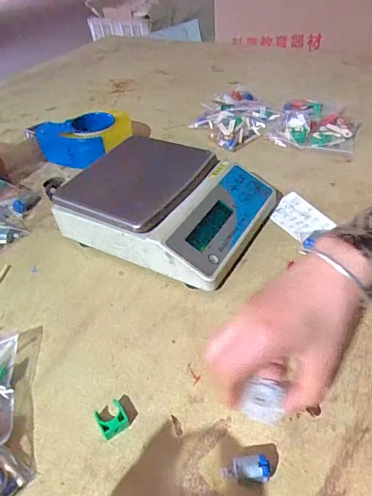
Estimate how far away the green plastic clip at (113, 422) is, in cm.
33.6
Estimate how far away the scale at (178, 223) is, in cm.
51.2
